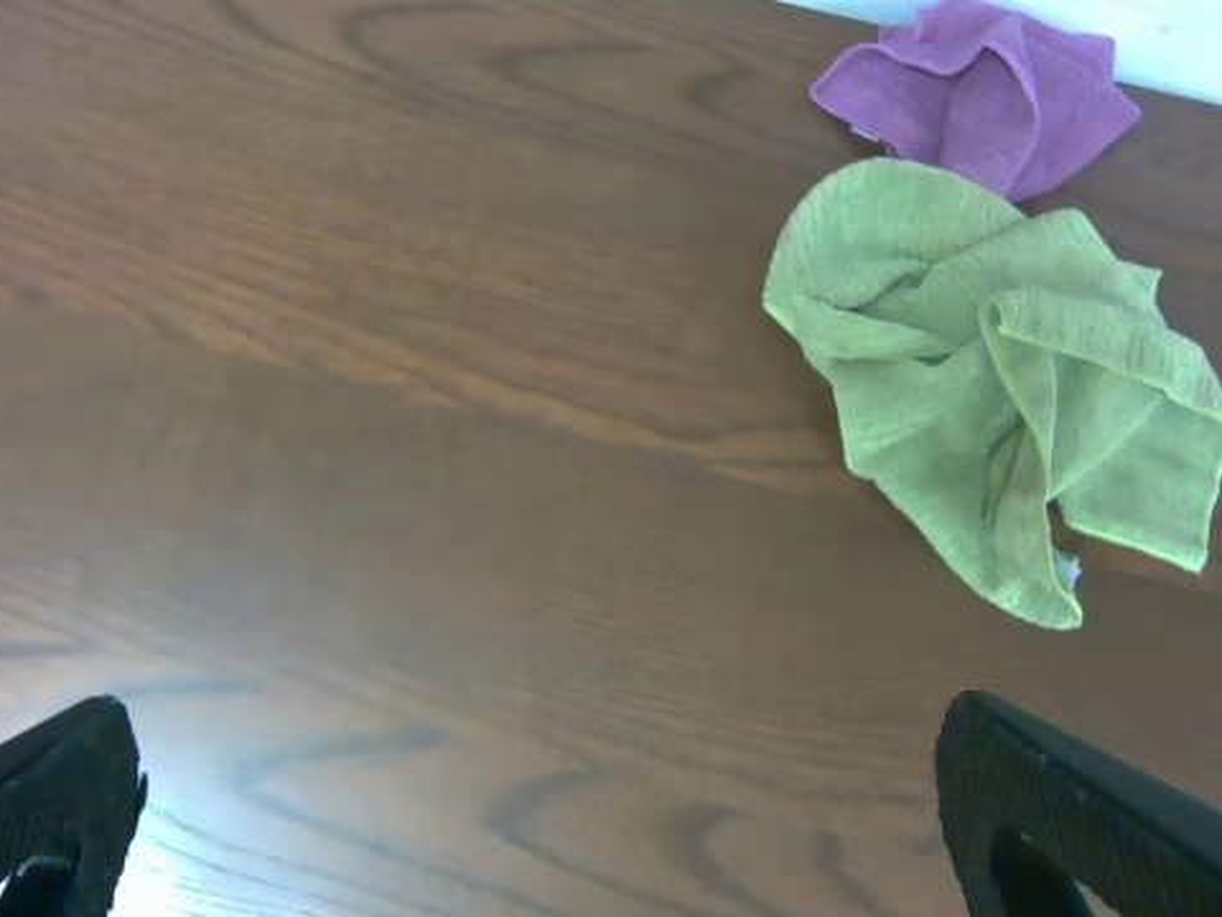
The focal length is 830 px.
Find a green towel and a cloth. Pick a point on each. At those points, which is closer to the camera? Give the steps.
Green towel: at (1027, 396), depth ≈ 43.1 cm
Cloth: at (976, 87), depth ≈ 51.9 cm
Comparison: 43.1 < 51.9
Closer to the camera: green towel
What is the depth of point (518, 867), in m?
0.43
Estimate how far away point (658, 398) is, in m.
0.50
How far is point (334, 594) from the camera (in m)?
0.46
